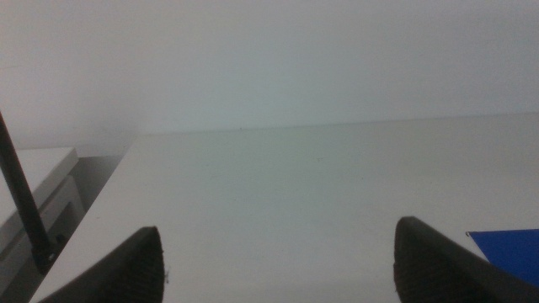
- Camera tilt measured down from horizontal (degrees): 25°
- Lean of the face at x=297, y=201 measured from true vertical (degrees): 90°
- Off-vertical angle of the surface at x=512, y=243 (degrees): 89°
